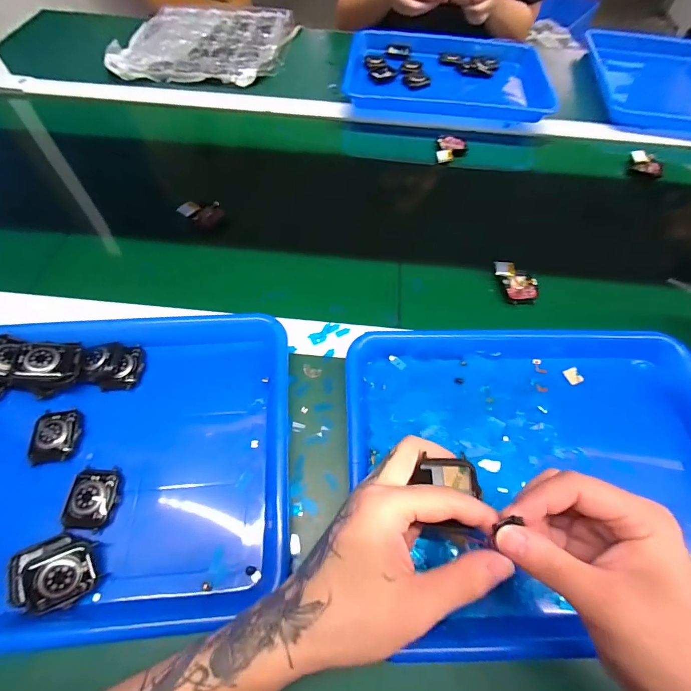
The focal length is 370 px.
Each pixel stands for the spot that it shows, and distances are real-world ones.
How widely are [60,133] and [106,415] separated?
0.676m

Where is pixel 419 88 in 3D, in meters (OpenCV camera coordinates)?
(0.123, -0.424, 0.614)

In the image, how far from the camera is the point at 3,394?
33.9 cm

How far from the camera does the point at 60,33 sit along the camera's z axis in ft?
2.225

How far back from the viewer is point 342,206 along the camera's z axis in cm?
110.7

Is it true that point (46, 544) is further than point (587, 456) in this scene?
No

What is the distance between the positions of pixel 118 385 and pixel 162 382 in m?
0.037

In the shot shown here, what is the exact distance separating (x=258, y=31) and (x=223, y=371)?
714 millimetres

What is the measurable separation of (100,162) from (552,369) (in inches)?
37.46

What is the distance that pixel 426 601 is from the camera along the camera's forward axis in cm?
18.6

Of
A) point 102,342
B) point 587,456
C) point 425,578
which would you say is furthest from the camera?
point 102,342

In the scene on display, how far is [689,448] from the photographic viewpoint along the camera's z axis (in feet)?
1.093

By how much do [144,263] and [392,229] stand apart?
0.722 meters

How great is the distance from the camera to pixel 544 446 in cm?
33.2

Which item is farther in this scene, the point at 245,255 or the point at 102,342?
the point at 245,255

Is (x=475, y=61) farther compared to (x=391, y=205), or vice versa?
(x=391, y=205)

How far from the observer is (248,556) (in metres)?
0.285

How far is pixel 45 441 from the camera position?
1.024ft

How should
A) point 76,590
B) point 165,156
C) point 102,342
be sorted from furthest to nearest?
point 165,156, point 102,342, point 76,590

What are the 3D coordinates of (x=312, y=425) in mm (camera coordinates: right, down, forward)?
(-31, 74, 341)

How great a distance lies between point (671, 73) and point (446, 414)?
911 millimetres

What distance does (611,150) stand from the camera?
55.2 cm

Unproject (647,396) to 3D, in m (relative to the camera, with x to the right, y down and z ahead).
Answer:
(0.288, 0.048, 0.354)
